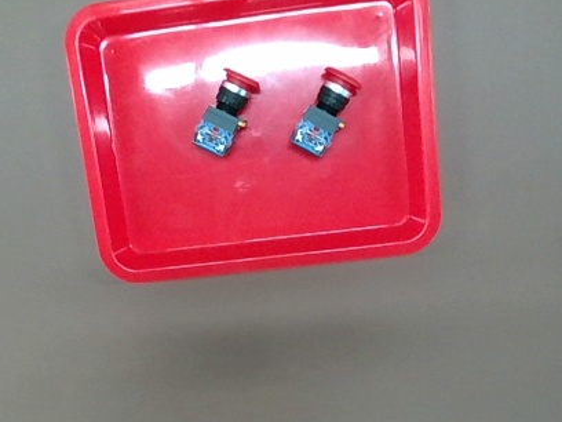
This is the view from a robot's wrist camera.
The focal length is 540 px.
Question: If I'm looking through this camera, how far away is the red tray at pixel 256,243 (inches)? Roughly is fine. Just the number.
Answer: 21

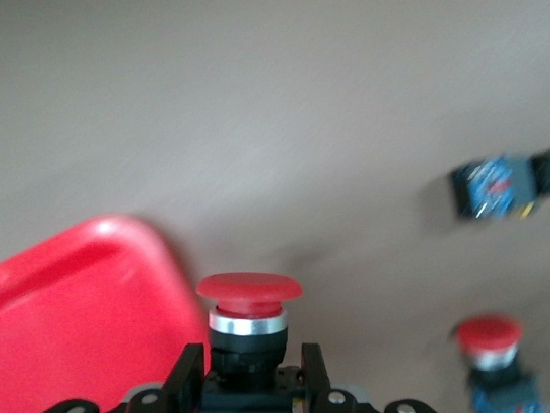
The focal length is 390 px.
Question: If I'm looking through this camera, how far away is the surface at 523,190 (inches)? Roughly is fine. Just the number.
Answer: 9

